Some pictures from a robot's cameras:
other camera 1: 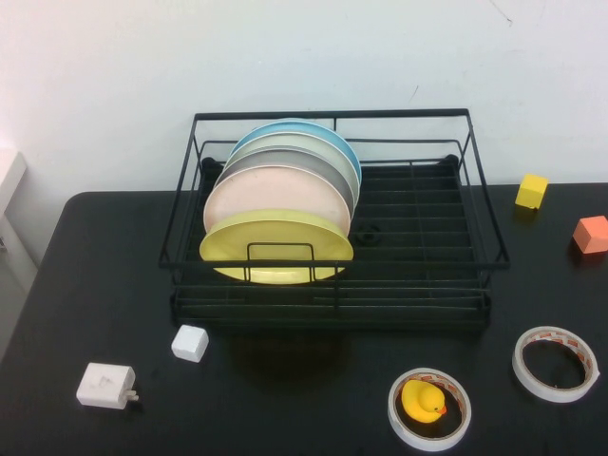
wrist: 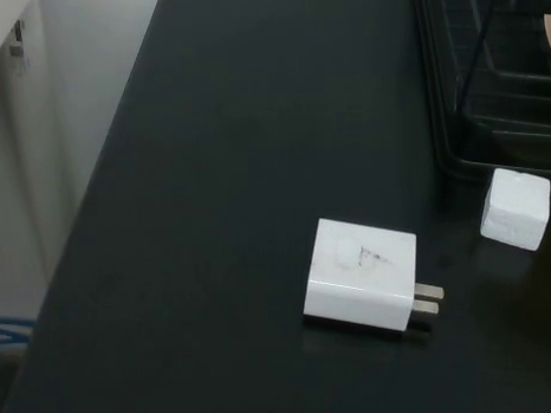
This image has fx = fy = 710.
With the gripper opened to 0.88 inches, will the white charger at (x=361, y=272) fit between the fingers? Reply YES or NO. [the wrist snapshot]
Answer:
NO
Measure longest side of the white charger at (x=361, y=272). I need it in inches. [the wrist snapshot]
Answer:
2.8 inches
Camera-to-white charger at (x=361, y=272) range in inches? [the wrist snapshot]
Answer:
14.1 inches
